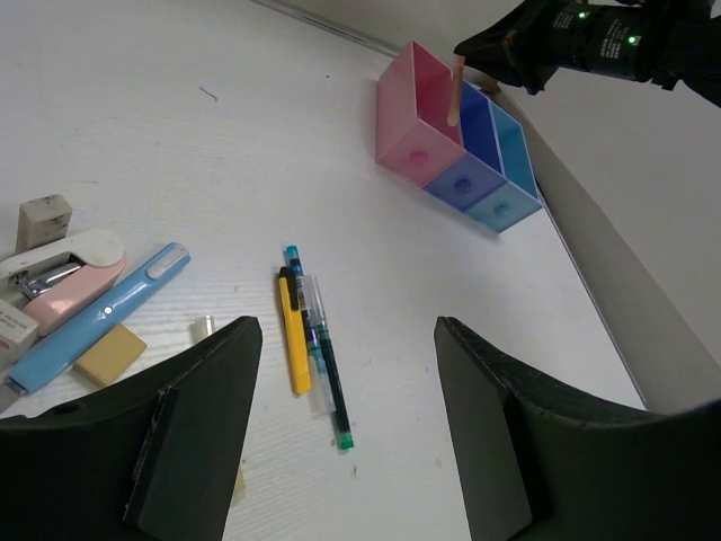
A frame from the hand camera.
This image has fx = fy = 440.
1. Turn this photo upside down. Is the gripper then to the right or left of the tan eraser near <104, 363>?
left
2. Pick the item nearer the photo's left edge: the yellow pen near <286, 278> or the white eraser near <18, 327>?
the white eraser
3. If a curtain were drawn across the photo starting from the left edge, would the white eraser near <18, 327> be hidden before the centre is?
yes
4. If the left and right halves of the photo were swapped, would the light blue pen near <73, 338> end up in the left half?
no
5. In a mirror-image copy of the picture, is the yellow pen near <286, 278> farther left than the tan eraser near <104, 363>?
yes
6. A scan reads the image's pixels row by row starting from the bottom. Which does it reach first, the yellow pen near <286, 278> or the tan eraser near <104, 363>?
the tan eraser
